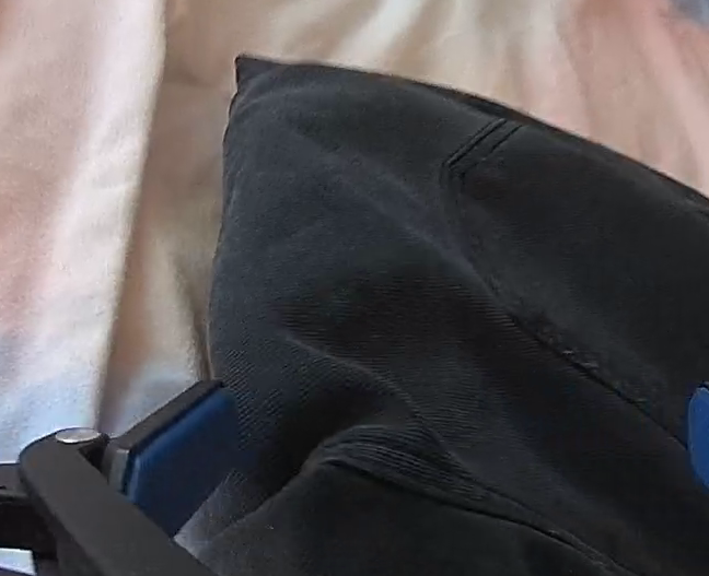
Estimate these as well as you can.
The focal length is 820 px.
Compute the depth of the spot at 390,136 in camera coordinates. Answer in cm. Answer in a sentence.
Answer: From where the picture was taken, the spot at 390,136 is about 29.0 centimeters away.
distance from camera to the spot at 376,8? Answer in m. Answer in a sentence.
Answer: The spot at 376,8 lies at roughly 0.427 meters from the camera.
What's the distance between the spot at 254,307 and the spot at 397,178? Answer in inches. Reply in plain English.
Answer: Straight-line distance, the spot at 254,307 to the spot at 397,178: 2.9 inches.
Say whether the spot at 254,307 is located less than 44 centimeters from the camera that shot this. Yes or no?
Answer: yes
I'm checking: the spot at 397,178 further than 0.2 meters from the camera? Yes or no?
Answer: yes
